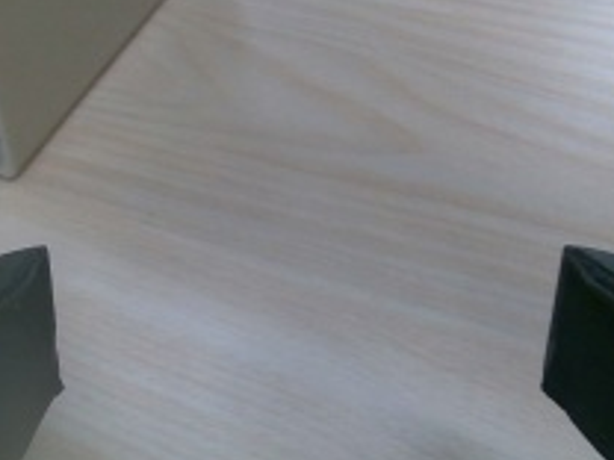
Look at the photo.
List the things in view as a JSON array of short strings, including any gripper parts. ["pale wood-grain surface", "greyish-beige box-like object", "left gripper finger", "right gripper finger"]
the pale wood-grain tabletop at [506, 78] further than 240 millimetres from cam No
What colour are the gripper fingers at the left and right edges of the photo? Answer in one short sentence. The gripper fingers are dark grey to black.
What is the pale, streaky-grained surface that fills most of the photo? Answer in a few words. A wood-grain surface
